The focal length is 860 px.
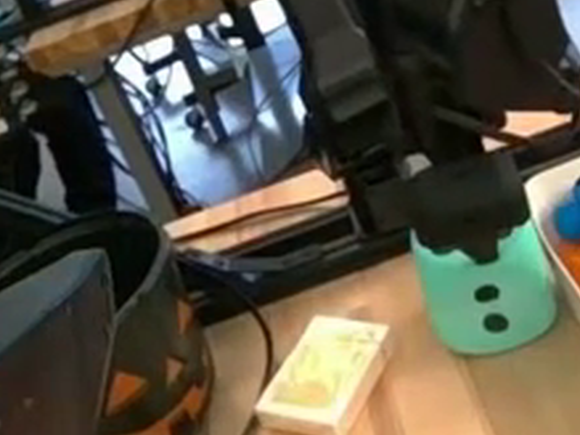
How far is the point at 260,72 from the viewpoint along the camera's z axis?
315.6 centimetres

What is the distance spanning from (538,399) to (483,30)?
258 millimetres

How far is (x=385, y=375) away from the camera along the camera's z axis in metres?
0.602

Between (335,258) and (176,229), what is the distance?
22.4 centimetres

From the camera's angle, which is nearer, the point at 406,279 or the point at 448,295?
the point at 448,295

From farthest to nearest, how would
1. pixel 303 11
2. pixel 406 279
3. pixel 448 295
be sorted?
1. pixel 406 279
2. pixel 303 11
3. pixel 448 295

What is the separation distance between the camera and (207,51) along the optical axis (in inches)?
127.39

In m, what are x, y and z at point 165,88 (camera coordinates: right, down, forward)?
(-0.471, -0.498, 3.324)

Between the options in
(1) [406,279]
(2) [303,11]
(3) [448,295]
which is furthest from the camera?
(1) [406,279]

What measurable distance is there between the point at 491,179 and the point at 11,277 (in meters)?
0.370

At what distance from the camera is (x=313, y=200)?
0.808 m

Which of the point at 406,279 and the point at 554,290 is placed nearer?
the point at 554,290

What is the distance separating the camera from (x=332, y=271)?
0.710 m

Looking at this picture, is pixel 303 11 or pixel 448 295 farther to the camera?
pixel 303 11

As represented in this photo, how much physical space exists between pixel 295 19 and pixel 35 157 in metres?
1.402

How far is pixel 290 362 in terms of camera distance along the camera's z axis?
62.2 cm

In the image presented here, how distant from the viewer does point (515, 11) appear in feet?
1.237

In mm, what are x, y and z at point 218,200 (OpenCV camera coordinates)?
(-211, -58, 2641)

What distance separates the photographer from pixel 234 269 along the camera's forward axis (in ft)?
2.337

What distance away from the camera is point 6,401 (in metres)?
0.081

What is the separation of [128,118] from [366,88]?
1.222 metres

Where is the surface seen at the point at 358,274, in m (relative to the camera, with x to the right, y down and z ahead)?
(0.057, 0.045, 0.705)

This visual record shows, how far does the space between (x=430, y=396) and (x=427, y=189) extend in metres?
0.166
